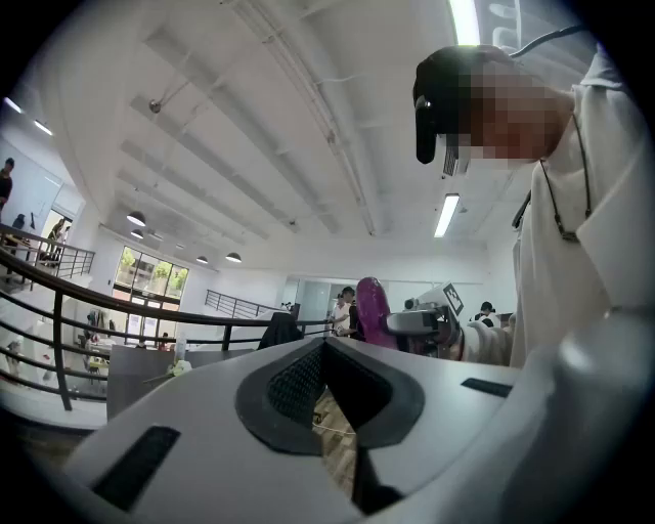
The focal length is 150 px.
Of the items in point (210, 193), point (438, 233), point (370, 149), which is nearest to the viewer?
point (370, 149)

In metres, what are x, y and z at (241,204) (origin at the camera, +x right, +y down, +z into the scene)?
(-2.581, -1.737, 4.196)

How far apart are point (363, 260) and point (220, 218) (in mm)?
5119

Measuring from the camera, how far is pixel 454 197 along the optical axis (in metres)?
1.703

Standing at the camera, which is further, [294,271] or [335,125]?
[294,271]

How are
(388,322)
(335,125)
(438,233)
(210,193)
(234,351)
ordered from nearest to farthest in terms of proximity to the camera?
(388,322) < (234,351) < (335,125) < (438,233) < (210,193)

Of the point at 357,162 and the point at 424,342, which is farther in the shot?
the point at 357,162

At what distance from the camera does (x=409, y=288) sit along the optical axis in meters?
3.686

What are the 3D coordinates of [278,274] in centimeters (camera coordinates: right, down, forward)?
(-176.3, 51.2, 562.5)

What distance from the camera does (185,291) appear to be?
19.543ft

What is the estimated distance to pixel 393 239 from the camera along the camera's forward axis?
4.132m

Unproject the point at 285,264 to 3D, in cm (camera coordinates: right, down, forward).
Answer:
(-152.3, 12.6, 562.5)

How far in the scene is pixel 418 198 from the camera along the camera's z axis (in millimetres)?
2719

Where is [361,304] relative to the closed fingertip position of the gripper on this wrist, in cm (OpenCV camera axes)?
(4.7, 1.3, 11.9)

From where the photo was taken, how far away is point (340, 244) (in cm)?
487.0

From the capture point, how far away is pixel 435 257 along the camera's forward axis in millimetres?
3527

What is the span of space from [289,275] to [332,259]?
5.838ft

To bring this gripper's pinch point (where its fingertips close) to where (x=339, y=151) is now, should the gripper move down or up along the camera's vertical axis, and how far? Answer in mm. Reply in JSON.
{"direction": "up", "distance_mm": 1678}

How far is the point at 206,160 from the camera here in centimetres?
249.0

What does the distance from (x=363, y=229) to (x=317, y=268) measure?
1.913 meters

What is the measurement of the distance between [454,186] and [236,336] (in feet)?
16.500

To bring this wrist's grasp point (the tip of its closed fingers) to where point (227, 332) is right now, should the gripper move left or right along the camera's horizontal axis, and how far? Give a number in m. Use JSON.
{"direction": "left", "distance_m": 0.984}

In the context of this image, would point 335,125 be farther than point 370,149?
No

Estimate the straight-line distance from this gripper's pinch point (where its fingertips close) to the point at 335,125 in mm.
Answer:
2327

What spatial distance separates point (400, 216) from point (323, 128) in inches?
102.98

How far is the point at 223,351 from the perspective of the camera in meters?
1.140

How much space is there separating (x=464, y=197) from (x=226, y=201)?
5.934 metres
